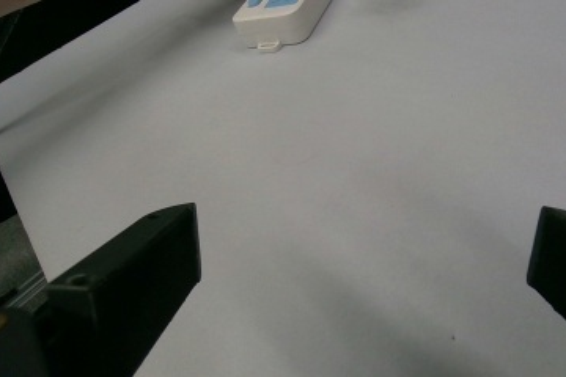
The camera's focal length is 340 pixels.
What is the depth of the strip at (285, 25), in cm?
30.6
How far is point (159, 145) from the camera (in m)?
0.271
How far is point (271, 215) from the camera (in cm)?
19.6
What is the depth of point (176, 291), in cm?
8.2
